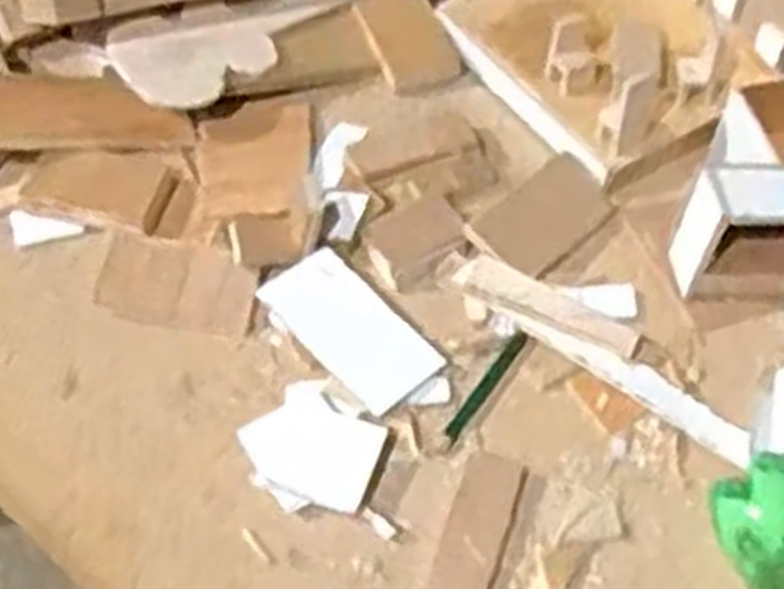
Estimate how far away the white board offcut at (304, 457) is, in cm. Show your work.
Edge pixels: (241, 427), (366, 507)
Actual size ≈ 7.6 cm
Apparent size = sqrt((366 - 241)^2 + (507 - 427)^2) = 148 px
Focal length ≈ 1220 px
Distance = focal length * actual size / apparent size = 1220 * 7.6 / 148 = 62.6 cm
